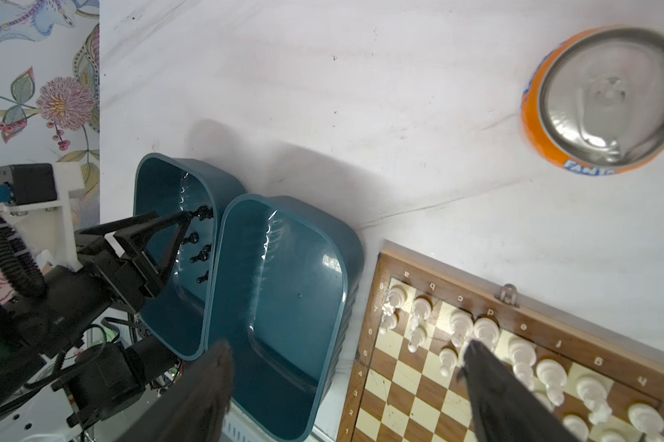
If you faced the camera, which of your ears, right or left, would be nearer to the white pawn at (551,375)?
A) left B) right
A)

If you had to point to where the white pawn is, would you point left or right of centre?
A) left B) right
B)

